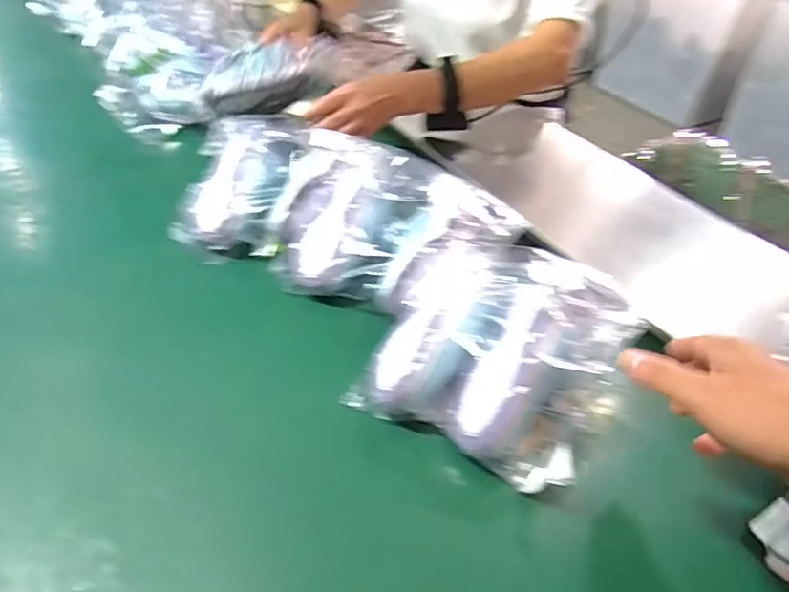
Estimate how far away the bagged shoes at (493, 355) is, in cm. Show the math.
Opposite edges: (402, 305), (614, 412)
Actual size ≈ 21.0 cm
Size in the image = √((614 − 402)² + (412 − 305)²) = 237 px
Focal length ≈ 570 px
Depth = focal length × actual size / size in the image = 570 × 21.0 / 237 = 50.5 cm
